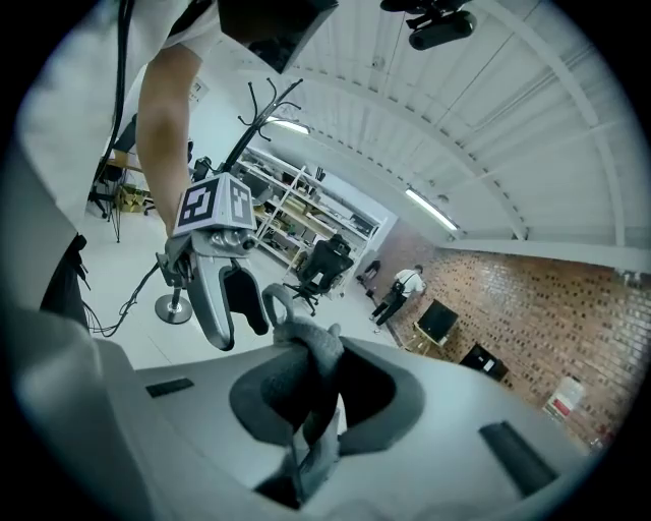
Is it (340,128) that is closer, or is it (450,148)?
(450,148)

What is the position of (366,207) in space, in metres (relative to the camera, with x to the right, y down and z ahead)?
(1.344, -1.695, 4.945)

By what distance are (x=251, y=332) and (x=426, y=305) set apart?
312.6 cm

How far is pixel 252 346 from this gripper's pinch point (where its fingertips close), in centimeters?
130.4

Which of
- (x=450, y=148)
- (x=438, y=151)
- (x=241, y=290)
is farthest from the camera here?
(x=438, y=151)

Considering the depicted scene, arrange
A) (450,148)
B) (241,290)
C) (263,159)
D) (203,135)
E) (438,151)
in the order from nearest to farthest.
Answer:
(241,290), (450,148), (438,151), (203,135), (263,159)

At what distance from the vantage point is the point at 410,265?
4.235 m

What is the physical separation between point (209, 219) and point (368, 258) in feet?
22.585

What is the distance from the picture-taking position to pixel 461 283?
2206 mm

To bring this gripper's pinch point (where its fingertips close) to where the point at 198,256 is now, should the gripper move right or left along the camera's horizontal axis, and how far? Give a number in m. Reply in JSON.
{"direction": "left", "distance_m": 0.120}

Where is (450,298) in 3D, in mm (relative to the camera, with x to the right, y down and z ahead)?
(2222, 746, 2281)

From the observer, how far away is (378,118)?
5.452 ft

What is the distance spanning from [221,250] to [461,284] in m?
3.264

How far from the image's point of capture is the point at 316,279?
1941 millimetres

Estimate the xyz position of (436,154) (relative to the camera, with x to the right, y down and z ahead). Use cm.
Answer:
(151.5, -142.1, 160.4)

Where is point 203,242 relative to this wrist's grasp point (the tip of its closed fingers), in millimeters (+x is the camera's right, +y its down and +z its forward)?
(-122, -68, 29)

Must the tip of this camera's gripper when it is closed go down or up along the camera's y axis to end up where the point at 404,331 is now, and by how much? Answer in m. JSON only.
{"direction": "down", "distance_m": 1.524}

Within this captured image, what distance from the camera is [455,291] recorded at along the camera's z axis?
224.7 cm

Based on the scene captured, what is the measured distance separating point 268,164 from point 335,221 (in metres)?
2.618

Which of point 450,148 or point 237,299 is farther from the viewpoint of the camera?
point 450,148

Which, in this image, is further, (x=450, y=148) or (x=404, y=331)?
(x=404, y=331)

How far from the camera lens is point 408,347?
2337mm

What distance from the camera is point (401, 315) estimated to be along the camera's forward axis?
10.873 ft

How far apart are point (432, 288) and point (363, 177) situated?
287.2cm

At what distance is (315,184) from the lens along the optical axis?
2.995 m

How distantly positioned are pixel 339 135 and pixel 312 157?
3.449 feet

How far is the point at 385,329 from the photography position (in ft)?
10.648
